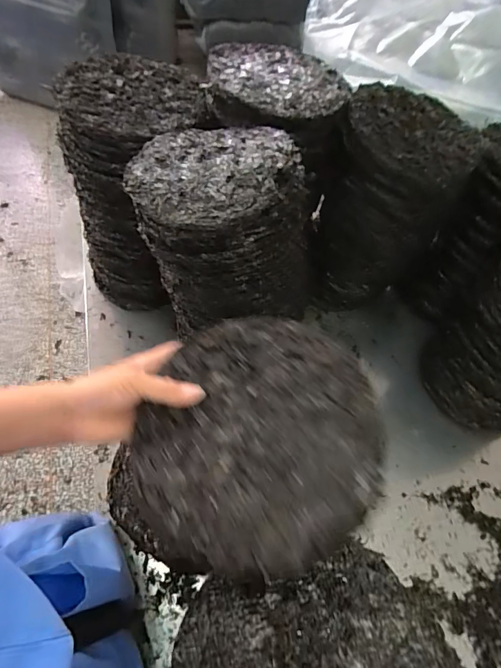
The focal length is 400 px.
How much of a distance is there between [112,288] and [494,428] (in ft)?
2.413

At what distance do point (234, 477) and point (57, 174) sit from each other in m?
2.692

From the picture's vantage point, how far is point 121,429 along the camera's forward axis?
348mm

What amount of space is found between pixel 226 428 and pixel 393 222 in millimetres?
461

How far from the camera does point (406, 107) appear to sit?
0.602 metres

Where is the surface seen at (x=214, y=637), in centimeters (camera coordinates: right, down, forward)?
(-2.7, 22.6, 30.0)

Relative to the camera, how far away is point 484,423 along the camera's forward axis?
0.670m

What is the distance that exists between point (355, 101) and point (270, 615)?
62.8 centimetres

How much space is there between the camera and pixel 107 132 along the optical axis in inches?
20.63

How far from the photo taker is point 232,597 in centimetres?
31.9

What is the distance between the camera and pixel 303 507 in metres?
0.280

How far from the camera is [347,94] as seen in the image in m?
0.588

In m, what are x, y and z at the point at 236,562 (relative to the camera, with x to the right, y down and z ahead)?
(-0.010, 0.154, 0.271)

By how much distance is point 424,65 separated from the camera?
3.686ft

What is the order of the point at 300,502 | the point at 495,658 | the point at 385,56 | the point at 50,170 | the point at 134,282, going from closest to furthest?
the point at 300,502 < the point at 495,658 < the point at 134,282 < the point at 385,56 < the point at 50,170

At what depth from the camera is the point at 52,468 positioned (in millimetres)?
1309

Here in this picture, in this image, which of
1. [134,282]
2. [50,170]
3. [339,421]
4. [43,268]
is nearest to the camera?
[339,421]

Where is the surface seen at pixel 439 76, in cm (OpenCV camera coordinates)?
(52.0, -71.0, 110.9)

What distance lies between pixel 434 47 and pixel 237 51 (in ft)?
2.712

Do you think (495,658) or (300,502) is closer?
(300,502)

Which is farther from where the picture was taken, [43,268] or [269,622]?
[43,268]

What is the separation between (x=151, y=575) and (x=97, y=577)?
238mm
